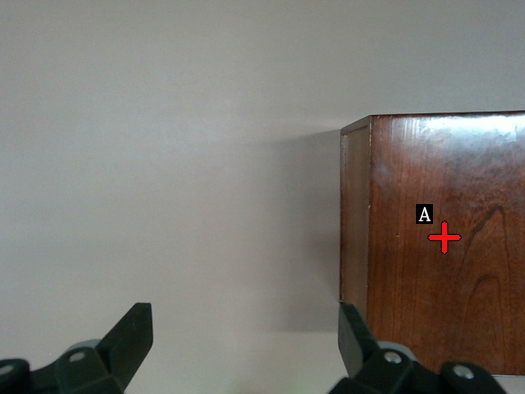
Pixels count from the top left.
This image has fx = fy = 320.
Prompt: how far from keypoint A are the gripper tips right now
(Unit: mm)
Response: Approx. 335 mm

